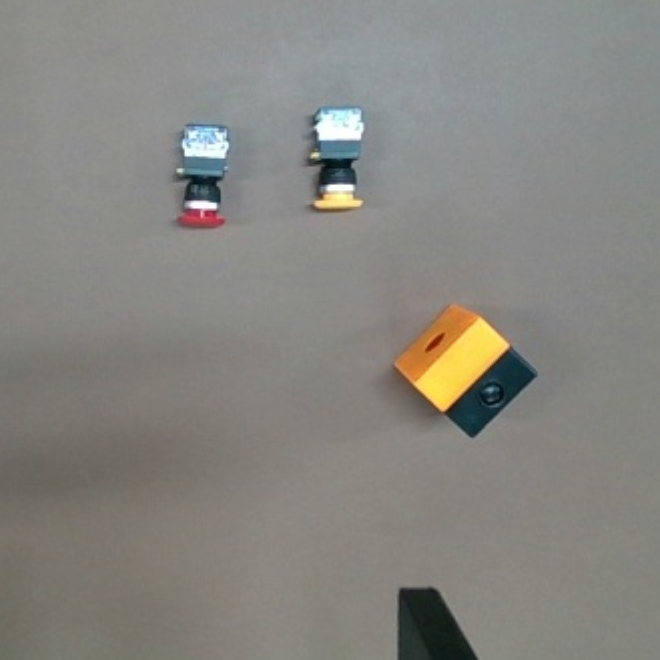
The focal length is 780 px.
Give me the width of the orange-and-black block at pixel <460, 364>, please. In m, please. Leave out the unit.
0.090
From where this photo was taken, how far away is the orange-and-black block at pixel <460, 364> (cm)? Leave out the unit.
58.5
